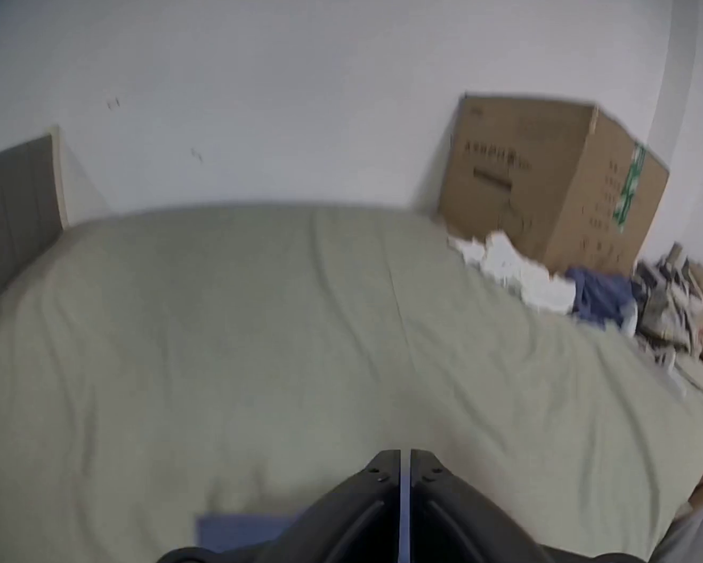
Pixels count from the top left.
Query: What's the z-distance of point (304,240) from the camera in centimeters? Answer in a sentence.
Result: I'd estimate 74.0 centimetres.
Query: Say which is more distant from the camera: point (429,179) or point (257,258). Tell me briefly.
Result: point (429,179)
Query: When you look at this photo, can you tell me which of the two, point (597,283) or point (446,159), is positioned farther away from the camera that took it? Answer in a sentence.
Result: I think point (446,159).
Query: How far does the camera sit from point (397,435) in centimeters? Tell me briefly.
Result: Close to 29.3 centimetres.
Query: What's the depth to point (536,327) in centimeters? Tell me briefly.
Result: 50.7 centimetres or so.
